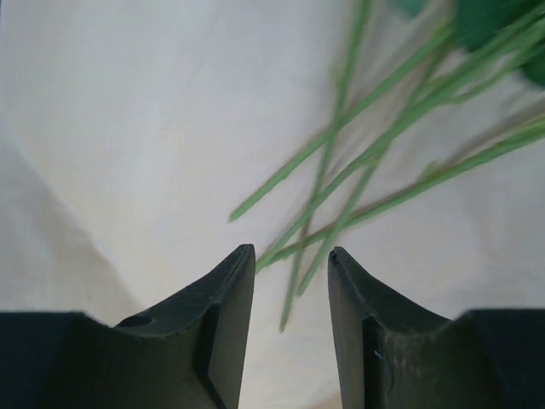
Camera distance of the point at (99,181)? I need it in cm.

Roughly 30.3 cm

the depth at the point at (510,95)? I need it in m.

Roughly 0.176 m

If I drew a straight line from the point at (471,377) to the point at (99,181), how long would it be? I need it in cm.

Roughly 31.4 cm

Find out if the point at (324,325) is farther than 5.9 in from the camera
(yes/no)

Yes

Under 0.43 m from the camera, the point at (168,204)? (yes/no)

Yes

